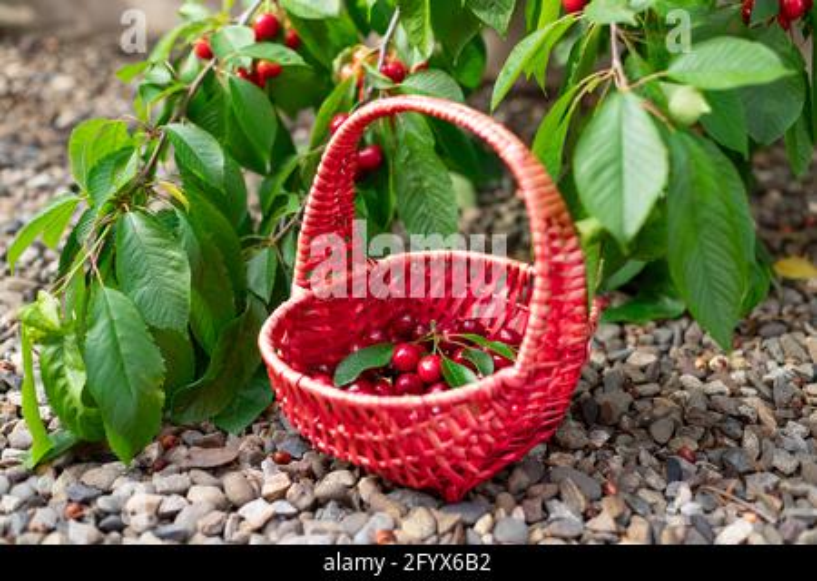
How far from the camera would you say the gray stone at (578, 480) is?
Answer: 111.9 cm
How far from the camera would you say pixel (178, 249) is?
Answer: 114.2 cm
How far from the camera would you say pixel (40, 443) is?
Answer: 114.2 cm
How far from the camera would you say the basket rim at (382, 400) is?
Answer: 103.8 cm
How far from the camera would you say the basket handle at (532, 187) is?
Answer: 100.1 cm
